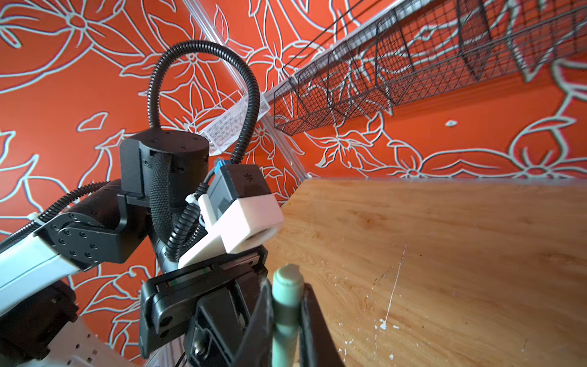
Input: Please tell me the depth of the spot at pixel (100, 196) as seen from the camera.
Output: The distance from the camera to the spot at pixel (100, 196) is 209 mm.
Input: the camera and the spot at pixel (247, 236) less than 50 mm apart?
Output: No.
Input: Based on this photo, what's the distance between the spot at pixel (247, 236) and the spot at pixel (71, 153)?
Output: The distance of the spot at pixel (247, 236) from the spot at pixel (71, 153) is about 757 mm.
